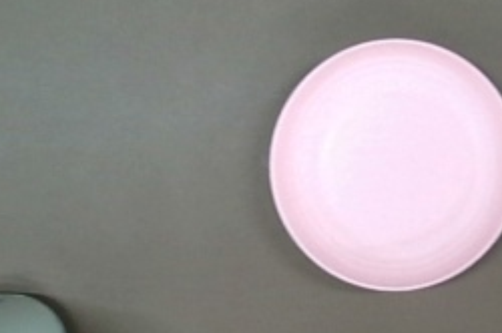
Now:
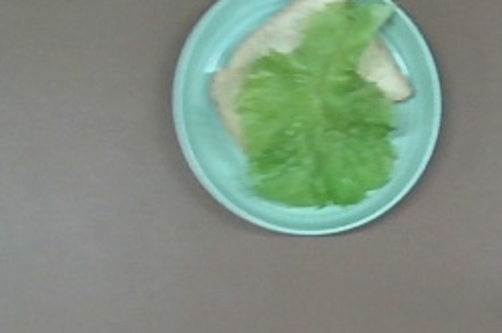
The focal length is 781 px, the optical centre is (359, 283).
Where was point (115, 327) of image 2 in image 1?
[287, 76]
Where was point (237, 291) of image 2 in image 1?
[399, 31]
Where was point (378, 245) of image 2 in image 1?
out of view
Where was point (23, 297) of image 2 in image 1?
[200, 54]
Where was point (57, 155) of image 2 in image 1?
out of view
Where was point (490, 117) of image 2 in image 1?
out of view
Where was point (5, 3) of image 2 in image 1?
out of view
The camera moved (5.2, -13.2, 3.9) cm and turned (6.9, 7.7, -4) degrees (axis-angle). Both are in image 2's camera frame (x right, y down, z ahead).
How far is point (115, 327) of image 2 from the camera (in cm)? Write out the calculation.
Match in image 1: (287, 76)
Lens distortion: small
With the camera's turn undone = (287, 76) rotated by (-6.9, -7.7, 4) degrees = (194, 163)
Shift in y = 163 - 327 = -164 px
Pixels from centre = 163 - 283 = -120 px
Depth = (focal length × move down - pixels from centre × move ahead) / shift = (781 × (-13.2) - (-120) × 3.9) / (-164) = (-10309.2 - (-468)) / (-164) = -9841.2 / (-164) = 60.0 cm
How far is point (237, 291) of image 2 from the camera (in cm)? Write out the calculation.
Match in image 1: (399, 31)
Lens distortion: small
With the camera's turn undone = (399, 31) rotated by (-6.9, -7.7, 4) degrees = (308, 131)
Shift in y = 131 - 291 = -160 px
Pixels from centre = 131 - 283 = -152 px
Depth = (focal length × move down - pixels from centre × move ahead) / shift = (781 × (-13.2) - (-152) × 3.9) / (-160) = (-10309.2 - (-592.8)) / (-160) = -9716.4 / (-160) = 60.7 cm
